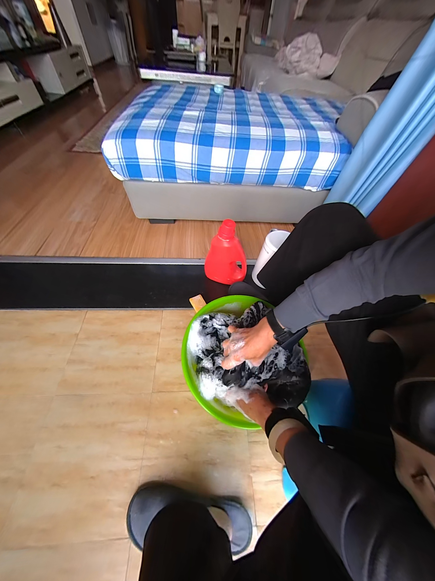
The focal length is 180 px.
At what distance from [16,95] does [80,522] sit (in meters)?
2.21

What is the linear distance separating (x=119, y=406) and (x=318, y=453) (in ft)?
1.82

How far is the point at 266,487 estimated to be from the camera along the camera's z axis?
49.3cm

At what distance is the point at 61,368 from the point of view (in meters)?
0.60

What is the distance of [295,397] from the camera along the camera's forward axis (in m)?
0.47

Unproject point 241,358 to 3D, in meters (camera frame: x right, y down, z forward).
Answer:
(0.055, 0.153, 0.417)

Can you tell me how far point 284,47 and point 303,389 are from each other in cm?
184.5

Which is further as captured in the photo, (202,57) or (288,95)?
(202,57)

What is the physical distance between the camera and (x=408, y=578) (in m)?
0.15

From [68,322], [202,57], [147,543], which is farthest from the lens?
[202,57]

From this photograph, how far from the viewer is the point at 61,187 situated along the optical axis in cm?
104.4

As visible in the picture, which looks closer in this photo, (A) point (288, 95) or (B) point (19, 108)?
(A) point (288, 95)

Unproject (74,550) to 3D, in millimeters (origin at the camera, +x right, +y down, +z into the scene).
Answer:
(-320, 582, 413)

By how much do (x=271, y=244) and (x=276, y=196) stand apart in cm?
35.2

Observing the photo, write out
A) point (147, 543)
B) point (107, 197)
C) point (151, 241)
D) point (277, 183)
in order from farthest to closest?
point (107, 197)
point (151, 241)
point (277, 183)
point (147, 543)

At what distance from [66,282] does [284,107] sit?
1254mm

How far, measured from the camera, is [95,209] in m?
1.01

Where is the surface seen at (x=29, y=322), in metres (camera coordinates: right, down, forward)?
(-0.679, 0.114, 0.664)

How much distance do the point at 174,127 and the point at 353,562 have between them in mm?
1036

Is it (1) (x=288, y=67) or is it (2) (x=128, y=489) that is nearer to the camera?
(2) (x=128, y=489)

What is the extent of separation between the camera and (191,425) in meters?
0.56

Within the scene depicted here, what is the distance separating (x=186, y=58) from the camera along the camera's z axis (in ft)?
3.54

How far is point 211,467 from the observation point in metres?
0.51
